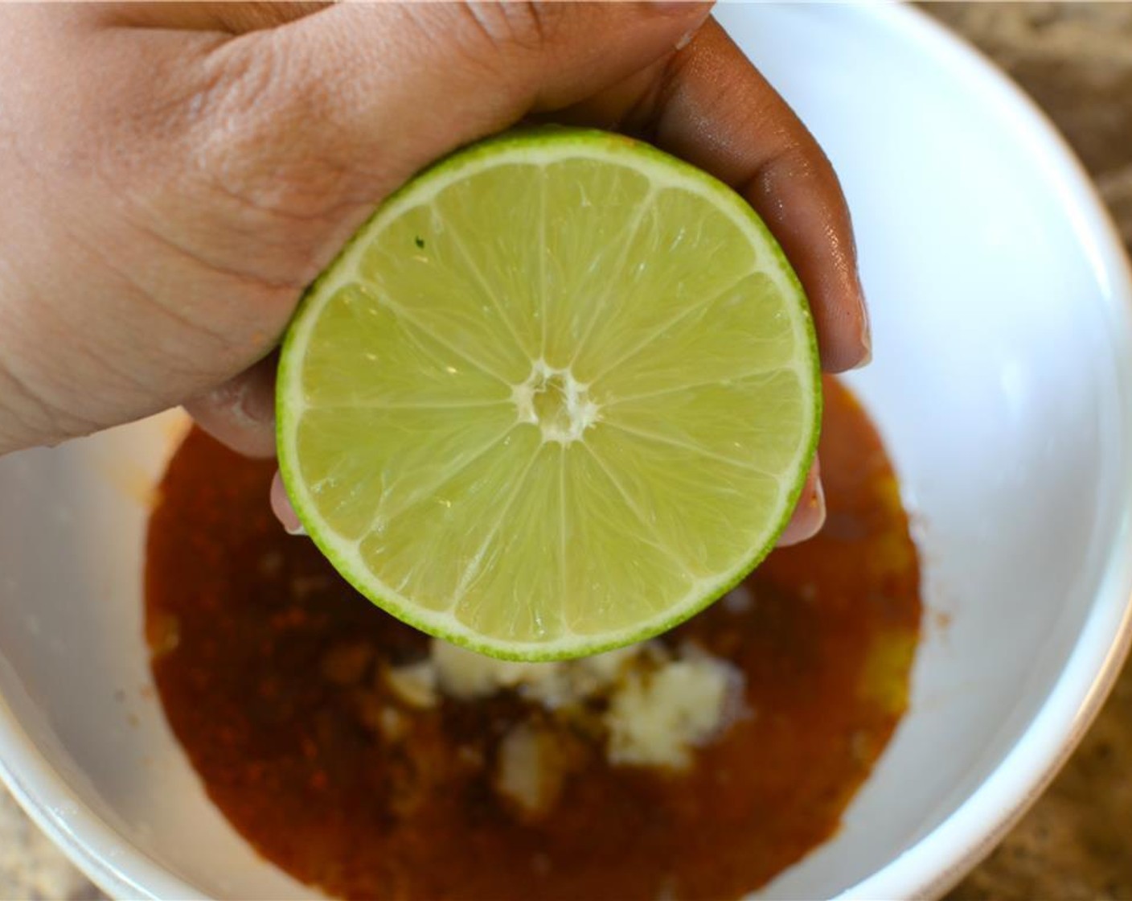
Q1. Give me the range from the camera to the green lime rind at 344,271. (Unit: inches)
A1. 6.6in

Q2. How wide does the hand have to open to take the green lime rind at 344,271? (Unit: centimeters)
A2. 5.1cm

